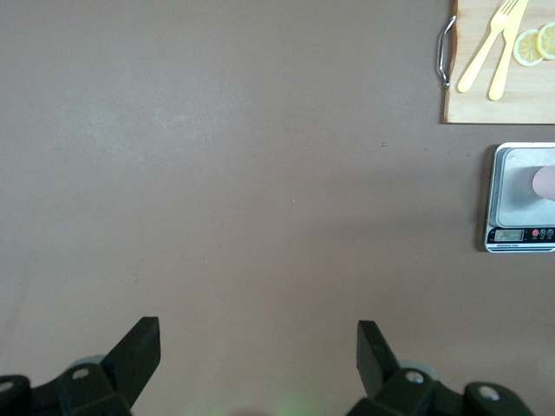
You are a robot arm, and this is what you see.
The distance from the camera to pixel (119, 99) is 57 centimeters.
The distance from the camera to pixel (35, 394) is 10 centimeters.
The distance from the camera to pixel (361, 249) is 64 centimeters.
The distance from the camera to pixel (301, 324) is 67 centimeters.
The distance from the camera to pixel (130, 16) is 55 centimeters.
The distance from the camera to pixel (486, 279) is 66 centimeters.
